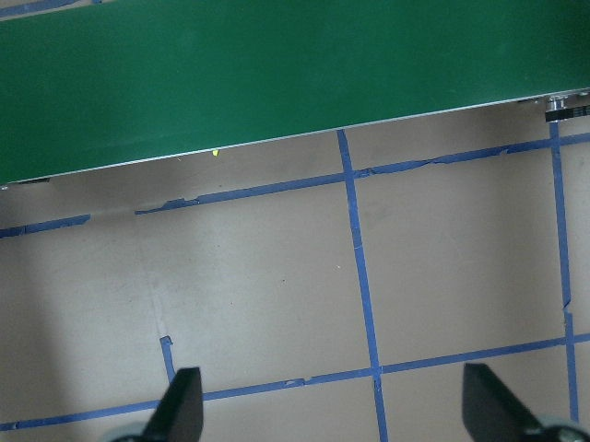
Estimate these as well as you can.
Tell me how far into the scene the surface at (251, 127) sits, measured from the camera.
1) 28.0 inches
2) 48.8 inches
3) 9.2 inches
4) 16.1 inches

4

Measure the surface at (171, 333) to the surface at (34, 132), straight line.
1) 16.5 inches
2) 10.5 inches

2

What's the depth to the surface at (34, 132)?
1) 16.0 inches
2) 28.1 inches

1

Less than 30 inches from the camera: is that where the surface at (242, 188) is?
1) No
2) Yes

2

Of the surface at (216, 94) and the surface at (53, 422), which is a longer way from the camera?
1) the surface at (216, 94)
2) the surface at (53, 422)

2

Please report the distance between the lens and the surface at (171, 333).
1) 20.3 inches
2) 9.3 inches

1

